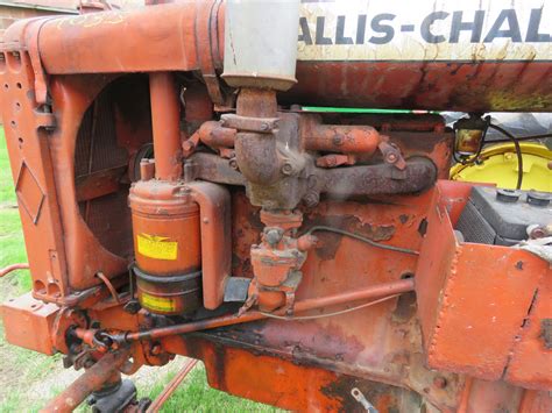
1. How far into the scene is the black hose at (517, 152), counting from the camera?
About 1.40 meters
2. How far from the camera would you say the orange oil filter canister at (167, 247) is?
About 1.30 meters
3. The surface at (537, 229) and the metal pipe at (260, 315): which one is nearer to the camera?
The surface at (537, 229)
